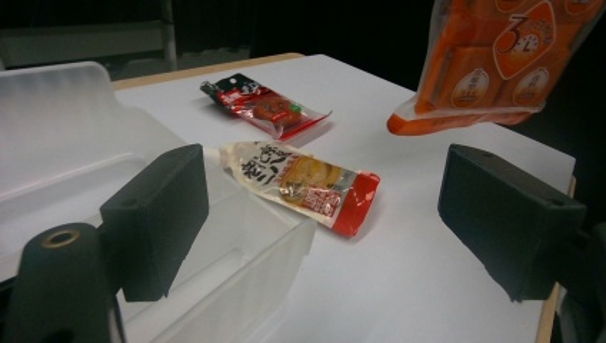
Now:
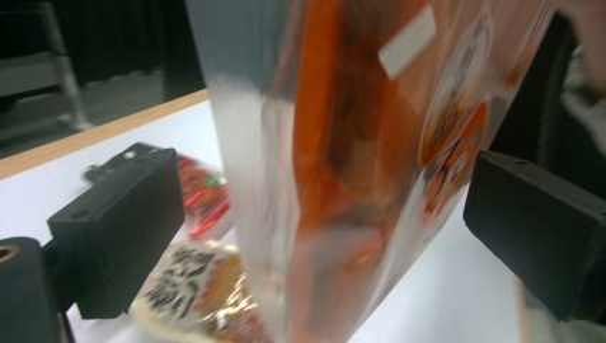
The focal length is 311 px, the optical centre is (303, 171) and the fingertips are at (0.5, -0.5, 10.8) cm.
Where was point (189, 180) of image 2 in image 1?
[276, 103]
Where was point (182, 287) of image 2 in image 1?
[265, 169]
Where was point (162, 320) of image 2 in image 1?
[251, 183]
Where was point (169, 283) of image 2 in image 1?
[256, 164]
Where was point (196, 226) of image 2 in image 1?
[279, 135]
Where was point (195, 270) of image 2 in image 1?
[276, 159]
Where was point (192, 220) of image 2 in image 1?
[276, 131]
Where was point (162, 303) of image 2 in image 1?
[251, 174]
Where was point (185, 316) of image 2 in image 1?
[267, 184]
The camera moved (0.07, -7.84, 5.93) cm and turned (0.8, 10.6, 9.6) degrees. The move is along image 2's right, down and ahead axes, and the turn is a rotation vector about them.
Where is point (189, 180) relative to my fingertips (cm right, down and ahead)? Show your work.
In image 1: (276, 103)
Lens distortion: small
Corrected for the turn = (276, 103) rotated by (-0.8, -10.6, -9.6) degrees = (206, 116)
Parallax in y = 116 - 180 = -64 px
Pixels from centre = 116 - 171 = -55 px
Depth = (focal length * move down - pixels from centre * move ahead) / parallax = (311 * (-7.84) - (-55) * 5.93) / (-64) = (-2438.24 - (-326.15)) / (-64) = -2112.09 / (-64) = 33.0 cm
Right of the camera = (x - centre x) * depth / focal length = (189 - 303) * 33.0 / 311 = -12.1 cm
Down from the camera = (y - centre y) * depth / focal length = (180 - 171) * 33.0 / 311 = 1.0 cm
From the fingertips = (right, down, depth) - fingertips = (-12.1, 1.0, 33.0) - (0.5, -0.5, 10.8) = (-12.6, 1.5, 22.2) cm
Is that point where the fingertips would close? no
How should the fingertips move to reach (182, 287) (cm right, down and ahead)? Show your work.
In image 1: (265, 169)
Lens distortion: small
Corrected for the turn = (265, 169) rotated by (-0.8, -10.6, -9.6) degrees = (205, 185)
Parallax in y = 185 - 287 = -102 px
Pixels from centre = 185 - 171 = 14 px
Depth = (focal length * move down - pixels from centre * move ahead) / parallax = (311 * (-7.84) - 14 * 5.93) / (-102) = (-2438.24 - 83.02) / (-102) = -2521.26 / (-102) = 24.7 cm
Right of the camera = (x - centre x) * depth / focal length = (182 - 303) * 24.7 / 311 = -9.6 cm
Down from the camera = (y - centre y) * depth / focal length = (287 - 171) * 24.7 / 311 = 9.2 cm
From the fingertips = (right, down, depth) - fingertips = (-9.6, 9.2, 24.7) - (0.5, -0.5, 10.8) = (-10.1, 9.7, 13.9) cm
Is that point where the fingertips would close? no
